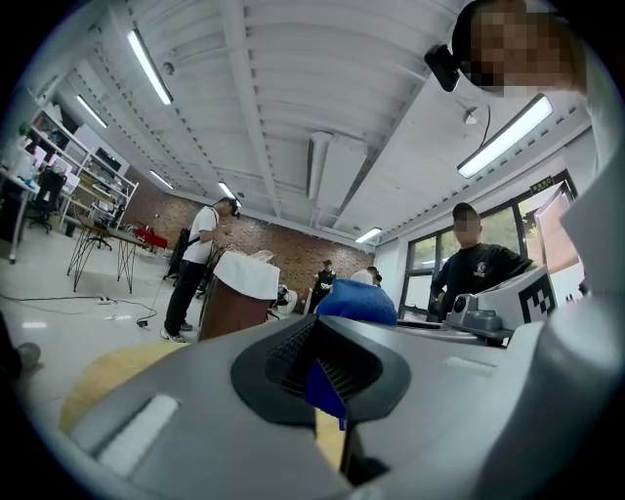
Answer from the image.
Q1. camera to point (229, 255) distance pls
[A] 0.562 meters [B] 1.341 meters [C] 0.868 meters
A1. [C]

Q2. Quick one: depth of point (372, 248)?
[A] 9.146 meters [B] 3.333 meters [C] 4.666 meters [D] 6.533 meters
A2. [C]

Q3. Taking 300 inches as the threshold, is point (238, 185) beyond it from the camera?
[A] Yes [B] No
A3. [B]

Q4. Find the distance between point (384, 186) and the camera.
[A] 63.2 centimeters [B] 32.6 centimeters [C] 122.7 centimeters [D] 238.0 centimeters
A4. [D]

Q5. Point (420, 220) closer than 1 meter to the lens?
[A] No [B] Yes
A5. [A]

